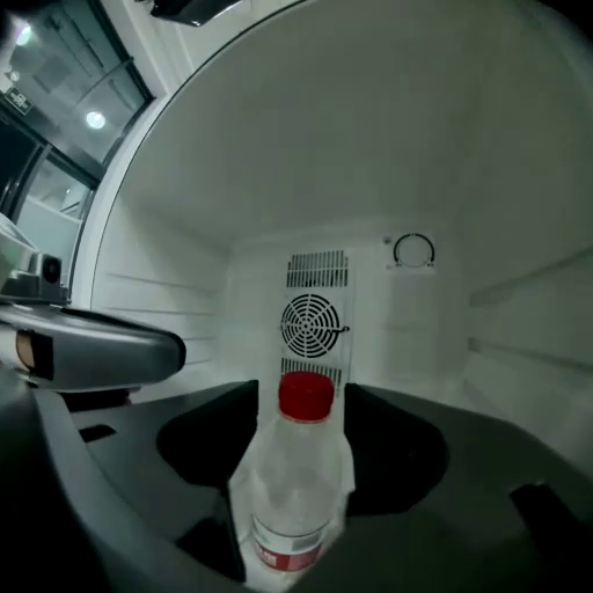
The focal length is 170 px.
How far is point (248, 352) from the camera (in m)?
0.265
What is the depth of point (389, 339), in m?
0.169
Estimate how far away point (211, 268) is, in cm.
27.4
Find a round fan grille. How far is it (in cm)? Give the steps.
Location: (309, 326)
Opposite edges: (288, 304), (332, 347)
Size in the image = sqrt((332 - 288)**2 + (347 - 304)**2) = 62 px
True size ~ 7.7 cm
Distance from the camera = focal length * true size / size in the image = 170 * 7.7 / 62 = 21.1 cm
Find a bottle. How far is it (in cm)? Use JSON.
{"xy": [299, 447], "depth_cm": 19.7}
